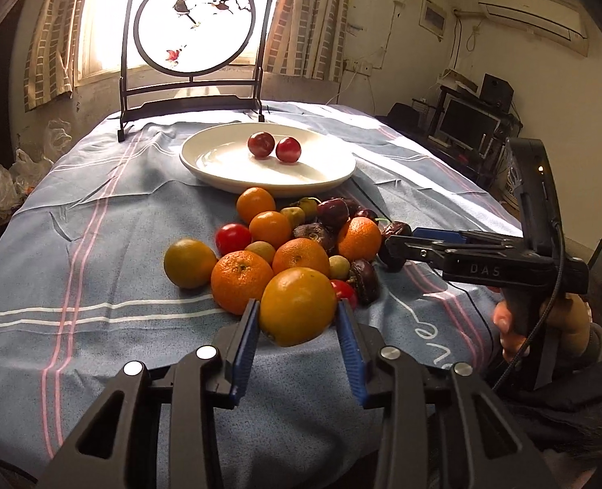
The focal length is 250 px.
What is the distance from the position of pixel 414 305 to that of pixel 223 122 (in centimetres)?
57.6

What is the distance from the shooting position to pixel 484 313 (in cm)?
18.2

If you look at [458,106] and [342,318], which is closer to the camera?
[342,318]

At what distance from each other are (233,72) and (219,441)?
1.382 meters

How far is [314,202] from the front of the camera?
0.263 m

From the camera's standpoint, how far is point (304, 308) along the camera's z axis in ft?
0.352

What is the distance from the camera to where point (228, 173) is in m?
0.313

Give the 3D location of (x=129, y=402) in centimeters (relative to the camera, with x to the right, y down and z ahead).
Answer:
(-4.7, 4.4, 4.5)

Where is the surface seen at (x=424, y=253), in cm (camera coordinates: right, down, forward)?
(9.3, 0.7, 17.0)

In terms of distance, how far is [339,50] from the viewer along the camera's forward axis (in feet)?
3.182

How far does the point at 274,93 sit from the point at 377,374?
1369 mm

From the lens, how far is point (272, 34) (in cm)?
86.1

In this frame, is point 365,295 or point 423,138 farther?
point 423,138

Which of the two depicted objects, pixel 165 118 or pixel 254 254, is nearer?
pixel 254 254

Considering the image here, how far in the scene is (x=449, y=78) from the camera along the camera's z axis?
44.54 inches

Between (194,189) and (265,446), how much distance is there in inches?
10.36

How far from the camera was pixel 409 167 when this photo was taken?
19.13 inches

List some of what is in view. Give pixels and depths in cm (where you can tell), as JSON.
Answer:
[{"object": "white plate", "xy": [203, 169]}, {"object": "yellow-orange citrus", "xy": [297, 305], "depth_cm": 10.8}, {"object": "tabletop", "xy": [97, 238], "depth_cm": 19.4}]
